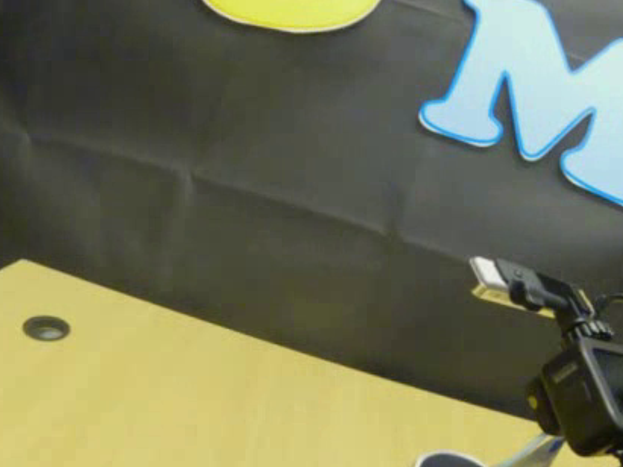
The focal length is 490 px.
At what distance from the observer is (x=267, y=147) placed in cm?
78.8

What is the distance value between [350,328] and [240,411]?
1.096 feet

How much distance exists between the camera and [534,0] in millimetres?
703

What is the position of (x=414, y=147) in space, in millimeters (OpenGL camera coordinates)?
(165, 163, -773)

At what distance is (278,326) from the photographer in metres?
0.844

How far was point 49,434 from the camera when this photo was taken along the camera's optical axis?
0.385 m

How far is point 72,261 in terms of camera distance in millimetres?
838

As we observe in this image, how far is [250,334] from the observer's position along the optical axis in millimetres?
849

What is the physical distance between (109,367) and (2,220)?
51.1 centimetres

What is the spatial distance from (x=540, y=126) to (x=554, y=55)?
0.155 m

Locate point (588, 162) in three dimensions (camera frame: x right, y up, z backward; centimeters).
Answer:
(46.2, 15.9, -72.7)

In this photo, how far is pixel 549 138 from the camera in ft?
2.426

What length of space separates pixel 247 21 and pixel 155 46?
16.1 cm

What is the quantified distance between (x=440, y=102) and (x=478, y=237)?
26.3 centimetres

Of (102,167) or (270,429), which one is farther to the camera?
(102,167)

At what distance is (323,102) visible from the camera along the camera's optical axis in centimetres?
77.0

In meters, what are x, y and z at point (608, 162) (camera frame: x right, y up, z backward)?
(0.502, 0.165, -0.723)

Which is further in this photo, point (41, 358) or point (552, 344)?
point (552, 344)

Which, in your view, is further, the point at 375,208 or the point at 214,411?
the point at 375,208

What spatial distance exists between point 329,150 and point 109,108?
391 millimetres

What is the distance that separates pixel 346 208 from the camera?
0.798m
